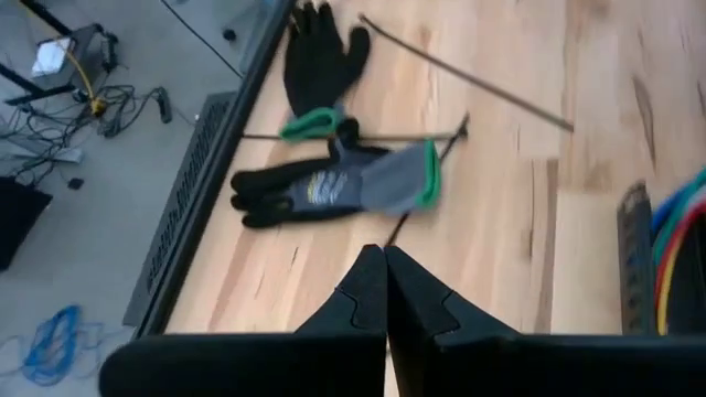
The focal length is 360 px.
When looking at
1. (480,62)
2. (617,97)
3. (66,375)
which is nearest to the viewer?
(617,97)

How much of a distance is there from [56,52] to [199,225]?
2.848 metres

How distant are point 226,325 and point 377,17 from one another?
41.7 centimetres

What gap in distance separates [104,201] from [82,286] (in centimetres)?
44.5

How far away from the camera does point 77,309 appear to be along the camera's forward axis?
62.86 inches

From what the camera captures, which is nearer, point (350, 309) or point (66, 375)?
point (350, 309)

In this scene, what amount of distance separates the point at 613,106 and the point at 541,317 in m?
0.204

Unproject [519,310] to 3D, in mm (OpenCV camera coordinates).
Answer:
(128, 85, 279)

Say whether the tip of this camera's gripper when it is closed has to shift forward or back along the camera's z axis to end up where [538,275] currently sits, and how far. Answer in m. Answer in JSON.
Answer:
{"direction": "forward", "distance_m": 0.176}

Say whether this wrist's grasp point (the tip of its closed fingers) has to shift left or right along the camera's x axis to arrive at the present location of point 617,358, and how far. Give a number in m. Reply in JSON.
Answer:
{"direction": "right", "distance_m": 0.016}

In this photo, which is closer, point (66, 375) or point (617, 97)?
point (617, 97)

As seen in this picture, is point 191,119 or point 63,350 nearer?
point 63,350

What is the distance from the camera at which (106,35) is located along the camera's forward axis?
7.952ft

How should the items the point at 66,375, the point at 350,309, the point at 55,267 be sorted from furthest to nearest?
the point at 55,267
the point at 66,375
the point at 350,309

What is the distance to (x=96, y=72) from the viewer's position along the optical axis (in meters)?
2.380

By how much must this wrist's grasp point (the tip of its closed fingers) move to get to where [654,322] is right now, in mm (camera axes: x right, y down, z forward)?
(182, 59, 118)

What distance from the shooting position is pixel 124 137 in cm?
201.7

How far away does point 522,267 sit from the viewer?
0.291 m

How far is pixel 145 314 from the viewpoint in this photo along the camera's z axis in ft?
1.242

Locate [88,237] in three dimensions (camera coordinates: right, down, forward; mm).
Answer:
(-1336, 179, 1771)

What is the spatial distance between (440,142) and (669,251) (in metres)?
0.201

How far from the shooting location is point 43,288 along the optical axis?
1.724 metres

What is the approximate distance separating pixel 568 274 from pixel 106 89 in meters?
2.796

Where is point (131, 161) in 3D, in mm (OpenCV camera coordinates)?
(-1201, -217, 1904)

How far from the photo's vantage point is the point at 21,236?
75.53 inches

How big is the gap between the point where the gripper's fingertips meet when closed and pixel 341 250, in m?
0.243

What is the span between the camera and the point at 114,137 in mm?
2044
